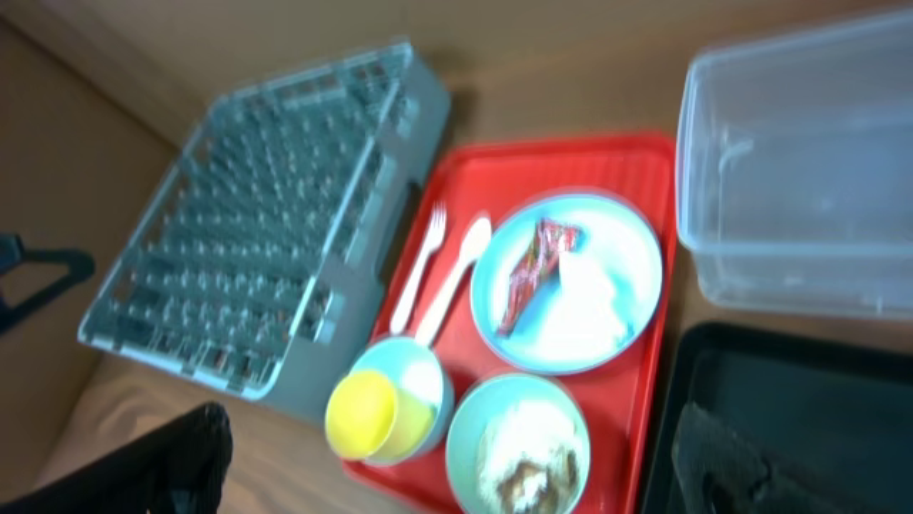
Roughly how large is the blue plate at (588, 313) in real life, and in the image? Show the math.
Actual size ≈ 18.3 cm
Edge pixels: (471, 284), (661, 284)
Size in the image = 661 − 471 = 190 px
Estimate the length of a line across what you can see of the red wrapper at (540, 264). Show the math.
Actual size ≈ 12.9 cm
Edge pixels: (503, 335), (562, 224)
Size in the image = √((562 − 503)² + (335 − 224)²) = 126 px
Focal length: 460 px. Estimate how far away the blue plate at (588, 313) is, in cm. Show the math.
Depth = focal length × actual size ÷ size in the image = 460 × 18.3 ÷ 190 = 44.3 cm
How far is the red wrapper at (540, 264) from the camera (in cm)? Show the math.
Depth = focal length × actual size ÷ size in the image = 460 × 12.9 ÷ 126 = 47.1 cm
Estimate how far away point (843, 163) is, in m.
0.382
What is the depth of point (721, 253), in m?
0.307
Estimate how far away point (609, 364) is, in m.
0.402
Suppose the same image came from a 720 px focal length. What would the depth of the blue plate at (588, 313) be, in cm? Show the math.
Depth = focal length × actual size ÷ size in the image = 720 × 18.3 ÷ 190 = 69.3 cm
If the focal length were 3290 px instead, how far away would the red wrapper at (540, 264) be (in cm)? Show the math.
Depth = focal length × actual size ÷ size in the image = 3290 × 12.9 ÷ 126 = 336.8 cm
